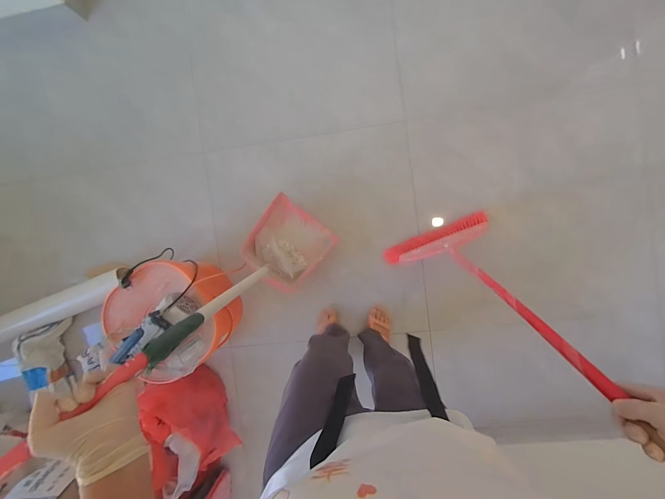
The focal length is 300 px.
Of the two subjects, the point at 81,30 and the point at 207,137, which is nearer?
the point at 207,137

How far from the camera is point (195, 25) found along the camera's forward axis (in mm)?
1141

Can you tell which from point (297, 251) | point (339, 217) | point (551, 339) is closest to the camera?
point (551, 339)

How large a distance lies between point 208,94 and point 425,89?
2.619 ft

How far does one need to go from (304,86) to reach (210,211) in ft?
1.960

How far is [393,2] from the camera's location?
1093mm

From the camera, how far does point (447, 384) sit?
1.141 meters

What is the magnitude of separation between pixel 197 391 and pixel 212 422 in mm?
144

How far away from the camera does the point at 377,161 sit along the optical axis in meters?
1.170

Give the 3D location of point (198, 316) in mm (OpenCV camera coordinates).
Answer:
(-239, 119, 531)

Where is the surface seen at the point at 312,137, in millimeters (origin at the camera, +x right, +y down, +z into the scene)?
(-77, -431, 1146)

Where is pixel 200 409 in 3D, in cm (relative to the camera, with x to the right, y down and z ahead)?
(-49.0, 59.3, 111.0)

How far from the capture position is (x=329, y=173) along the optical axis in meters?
1.200

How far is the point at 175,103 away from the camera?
1.232m

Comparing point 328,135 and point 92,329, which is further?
point 92,329

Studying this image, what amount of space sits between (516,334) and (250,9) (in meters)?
1.534

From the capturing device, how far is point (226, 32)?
1151 mm

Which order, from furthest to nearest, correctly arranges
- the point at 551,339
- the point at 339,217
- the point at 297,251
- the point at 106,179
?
the point at 106,179, the point at 339,217, the point at 297,251, the point at 551,339

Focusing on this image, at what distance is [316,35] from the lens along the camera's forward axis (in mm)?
1117

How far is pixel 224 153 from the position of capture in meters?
1.123

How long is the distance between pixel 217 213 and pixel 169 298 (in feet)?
1.402

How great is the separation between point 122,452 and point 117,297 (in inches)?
31.67

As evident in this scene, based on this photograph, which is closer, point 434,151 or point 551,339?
point 551,339
